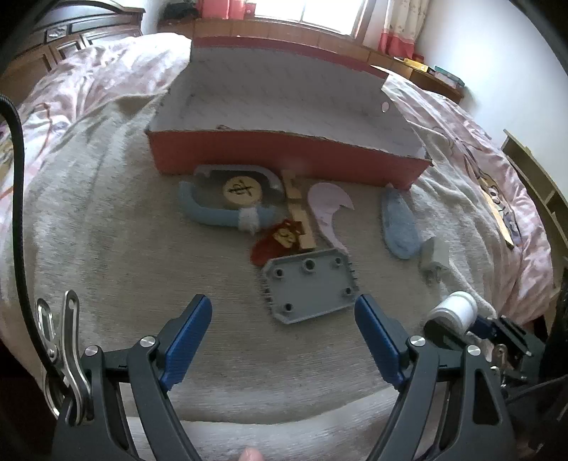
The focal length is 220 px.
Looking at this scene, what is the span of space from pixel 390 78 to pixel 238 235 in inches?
28.14

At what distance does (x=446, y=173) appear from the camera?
0.299m

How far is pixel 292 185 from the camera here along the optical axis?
7.02 inches

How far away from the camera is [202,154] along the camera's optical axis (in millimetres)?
155

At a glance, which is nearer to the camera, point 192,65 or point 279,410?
point 279,410

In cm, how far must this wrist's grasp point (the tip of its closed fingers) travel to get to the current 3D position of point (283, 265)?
2.6

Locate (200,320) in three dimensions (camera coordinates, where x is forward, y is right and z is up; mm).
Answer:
(95, -41, -39)

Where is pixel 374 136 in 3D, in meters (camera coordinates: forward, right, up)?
(0.270, 0.130, 0.147)

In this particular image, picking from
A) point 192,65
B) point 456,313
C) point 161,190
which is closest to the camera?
point 456,313

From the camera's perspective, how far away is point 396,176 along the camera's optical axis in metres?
0.204

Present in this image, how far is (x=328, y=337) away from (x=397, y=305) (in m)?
0.069

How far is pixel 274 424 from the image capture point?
0.319ft

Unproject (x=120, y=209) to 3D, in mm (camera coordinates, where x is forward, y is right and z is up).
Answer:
(144, -136, 24)

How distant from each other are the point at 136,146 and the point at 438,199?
37.9 cm

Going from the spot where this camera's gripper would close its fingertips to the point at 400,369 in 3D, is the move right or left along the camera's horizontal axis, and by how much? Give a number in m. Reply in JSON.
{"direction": "right", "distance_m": 0.042}

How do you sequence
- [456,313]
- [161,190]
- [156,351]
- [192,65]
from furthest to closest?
1. [192,65]
2. [161,190]
3. [456,313]
4. [156,351]

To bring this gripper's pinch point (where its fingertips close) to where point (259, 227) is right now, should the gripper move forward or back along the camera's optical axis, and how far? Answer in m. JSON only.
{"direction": "forward", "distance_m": 0.020}

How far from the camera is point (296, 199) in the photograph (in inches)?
6.79

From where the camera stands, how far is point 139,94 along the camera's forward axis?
21.9 centimetres

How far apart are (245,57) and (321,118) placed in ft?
0.438

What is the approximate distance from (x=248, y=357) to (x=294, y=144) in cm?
15.4

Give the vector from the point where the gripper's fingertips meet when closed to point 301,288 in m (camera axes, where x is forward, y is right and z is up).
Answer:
(0.016, 0.012, 0.001)

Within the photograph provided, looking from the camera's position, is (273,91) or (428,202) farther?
(273,91)

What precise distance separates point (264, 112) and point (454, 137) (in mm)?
522

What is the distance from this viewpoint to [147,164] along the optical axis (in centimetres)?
17.1

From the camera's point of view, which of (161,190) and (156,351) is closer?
(156,351)

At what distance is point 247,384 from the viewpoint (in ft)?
0.364
